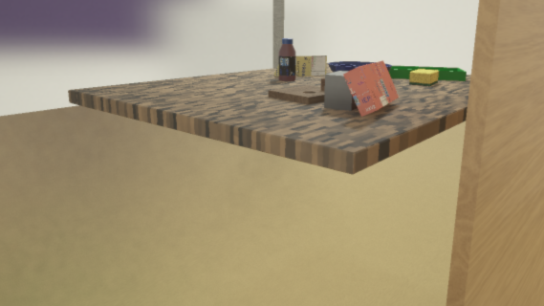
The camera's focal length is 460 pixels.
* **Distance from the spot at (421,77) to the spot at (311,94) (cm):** 39.5
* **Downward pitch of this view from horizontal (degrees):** 17
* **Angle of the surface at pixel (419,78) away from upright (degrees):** 0
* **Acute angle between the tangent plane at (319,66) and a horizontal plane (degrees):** 90
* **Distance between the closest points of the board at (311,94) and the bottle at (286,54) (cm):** 17.2
